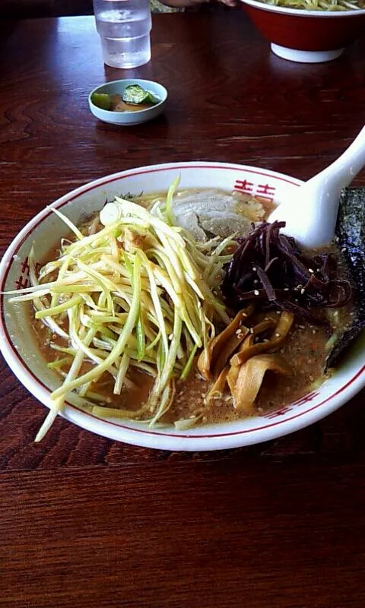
true length of the small ceramic dish located at (129, 115) (cm) ... 8
